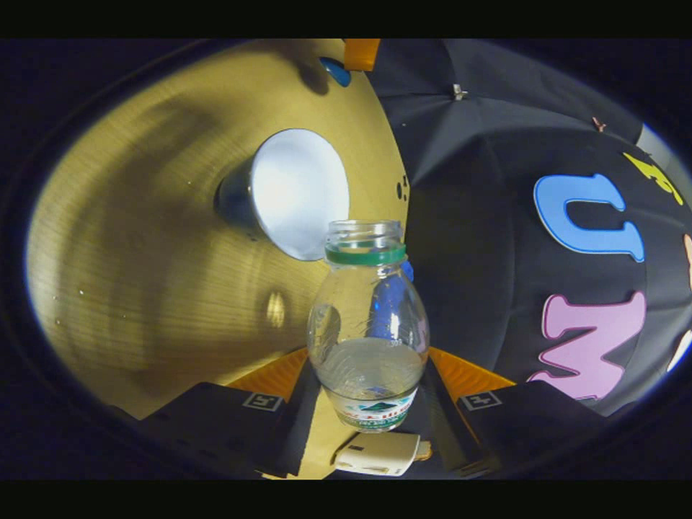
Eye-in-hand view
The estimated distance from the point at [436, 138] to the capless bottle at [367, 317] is 64 centimetres.
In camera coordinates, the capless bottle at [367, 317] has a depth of 9 centimetres.
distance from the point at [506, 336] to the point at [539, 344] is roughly 8 centimetres
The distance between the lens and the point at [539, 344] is 31 centimetres.
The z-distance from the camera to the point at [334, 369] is 10 centimetres.
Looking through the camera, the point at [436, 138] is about 52 centimetres away.
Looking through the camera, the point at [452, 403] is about 7 centimetres away.
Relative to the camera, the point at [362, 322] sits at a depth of 9 centimetres.
